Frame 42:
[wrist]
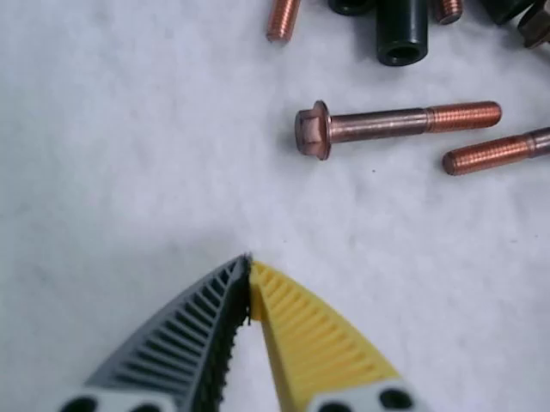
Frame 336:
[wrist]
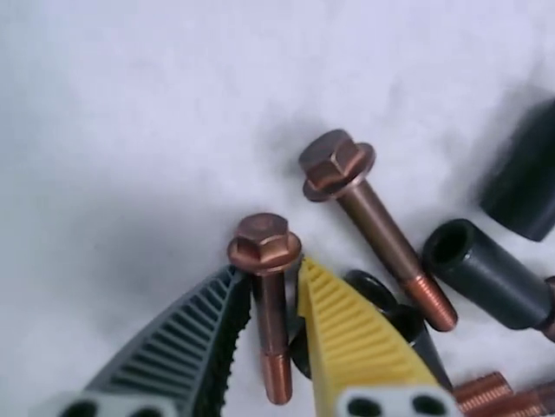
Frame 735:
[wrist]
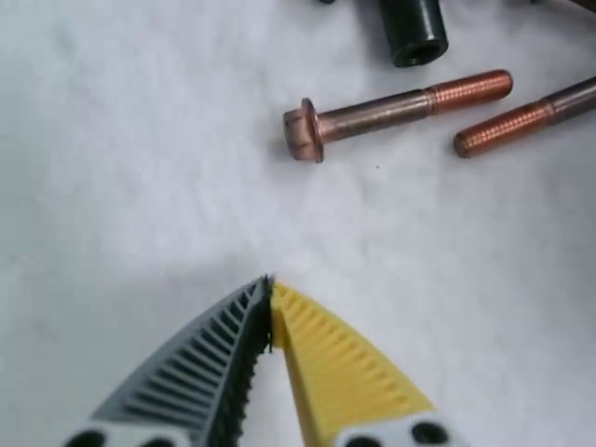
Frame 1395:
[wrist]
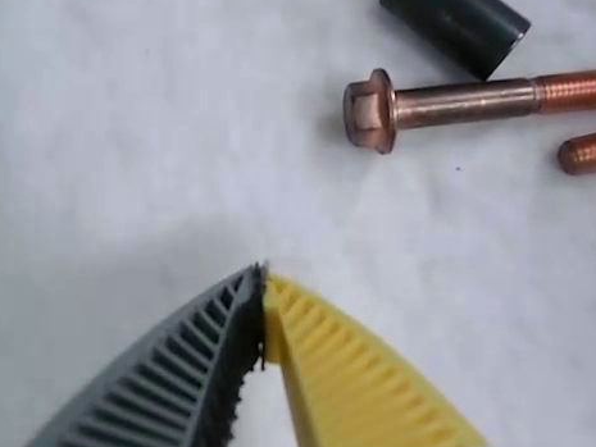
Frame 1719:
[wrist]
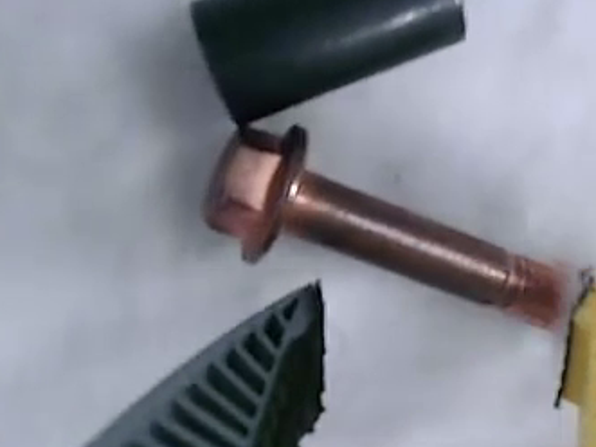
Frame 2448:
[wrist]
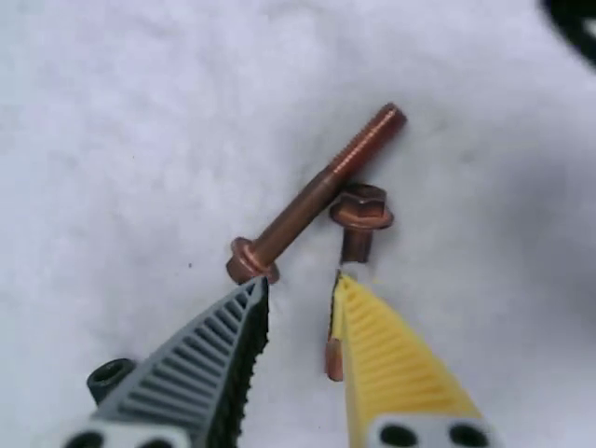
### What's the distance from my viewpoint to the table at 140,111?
14.4 centimeters

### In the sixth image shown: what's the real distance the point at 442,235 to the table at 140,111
11.2 centimeters

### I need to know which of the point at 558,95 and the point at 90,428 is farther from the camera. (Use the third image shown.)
the point at 558,95

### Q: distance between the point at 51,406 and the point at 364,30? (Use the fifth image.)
7.9 centimeters

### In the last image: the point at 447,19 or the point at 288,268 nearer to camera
the point at 447,19

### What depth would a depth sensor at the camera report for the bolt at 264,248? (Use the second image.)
10.3 centimeters

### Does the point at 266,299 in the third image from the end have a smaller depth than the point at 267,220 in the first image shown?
yes

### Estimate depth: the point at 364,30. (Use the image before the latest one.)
10.9 centimeters

